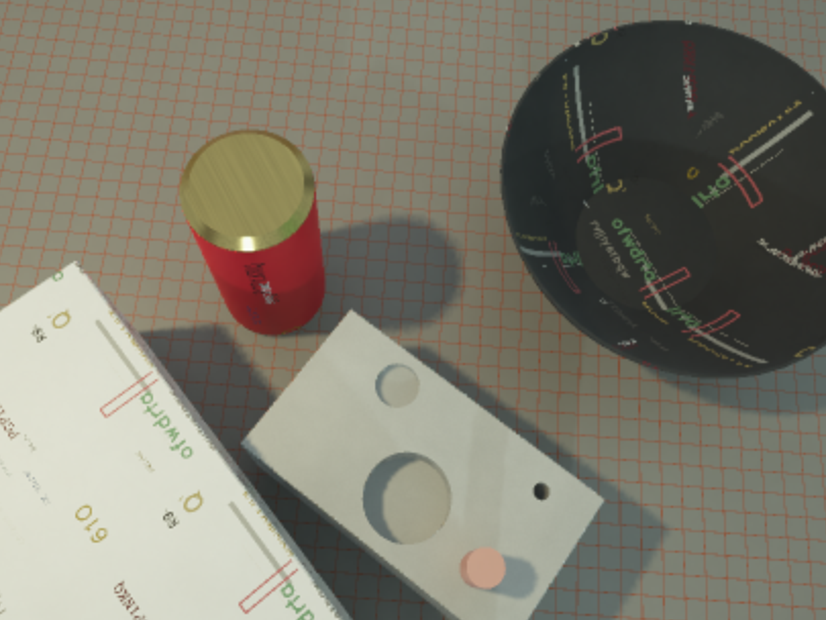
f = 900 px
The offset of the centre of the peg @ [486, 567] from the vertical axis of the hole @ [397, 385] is 8.2 cm.
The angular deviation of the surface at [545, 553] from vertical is 90 degrees.
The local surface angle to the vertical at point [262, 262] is 0 degrees.
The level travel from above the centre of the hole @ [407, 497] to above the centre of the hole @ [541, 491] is 5.7 cm.
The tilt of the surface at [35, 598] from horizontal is 0 degrees.
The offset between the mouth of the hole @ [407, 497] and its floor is 1.6 cm.
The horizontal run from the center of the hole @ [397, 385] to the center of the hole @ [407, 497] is 4.7 cm.
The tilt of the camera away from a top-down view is 17 degrees.
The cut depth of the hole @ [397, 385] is 0.5 cm.
